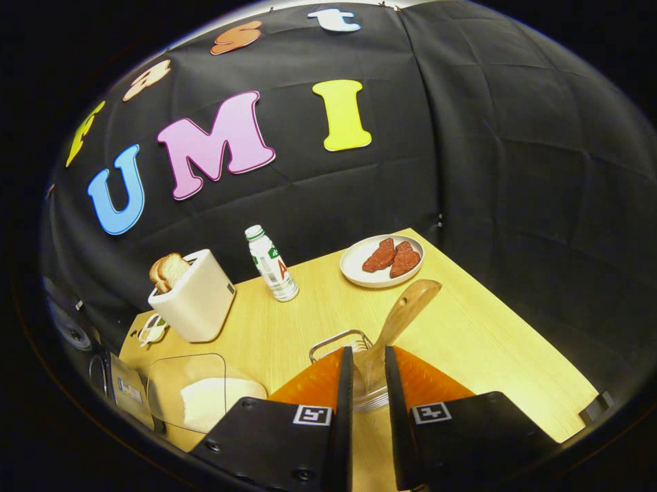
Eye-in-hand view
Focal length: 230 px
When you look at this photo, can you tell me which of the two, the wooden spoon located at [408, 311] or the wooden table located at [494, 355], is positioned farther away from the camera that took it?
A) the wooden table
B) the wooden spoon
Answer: A)
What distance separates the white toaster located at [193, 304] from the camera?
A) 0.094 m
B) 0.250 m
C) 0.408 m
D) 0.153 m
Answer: C)
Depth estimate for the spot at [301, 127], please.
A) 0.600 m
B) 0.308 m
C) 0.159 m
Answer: A)
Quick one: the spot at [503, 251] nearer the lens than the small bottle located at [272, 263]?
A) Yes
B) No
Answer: B)
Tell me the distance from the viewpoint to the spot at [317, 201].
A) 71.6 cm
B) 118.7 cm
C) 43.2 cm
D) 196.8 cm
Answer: A)
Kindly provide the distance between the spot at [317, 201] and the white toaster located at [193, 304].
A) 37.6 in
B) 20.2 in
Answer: B)
